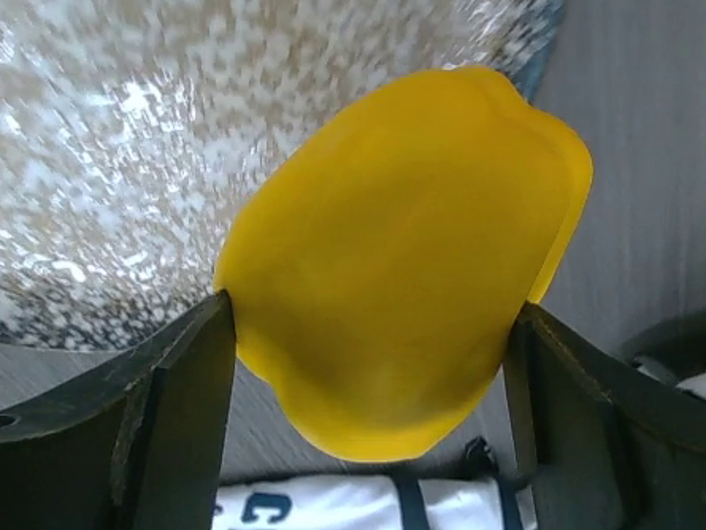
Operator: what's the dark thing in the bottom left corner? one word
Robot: Finger
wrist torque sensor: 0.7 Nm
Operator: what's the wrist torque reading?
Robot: 0.7 Nm
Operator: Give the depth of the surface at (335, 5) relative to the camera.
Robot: 198 millimetres.
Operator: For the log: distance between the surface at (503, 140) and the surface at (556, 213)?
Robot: 21 millimetres.
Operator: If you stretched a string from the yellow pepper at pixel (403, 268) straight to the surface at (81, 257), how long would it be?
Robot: 144 millimetres.
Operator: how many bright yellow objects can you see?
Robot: There is one bright yellow object.
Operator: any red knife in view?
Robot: No, there's no red knife in view.
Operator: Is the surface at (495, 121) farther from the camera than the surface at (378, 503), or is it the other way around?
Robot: The surface at (378, 503).
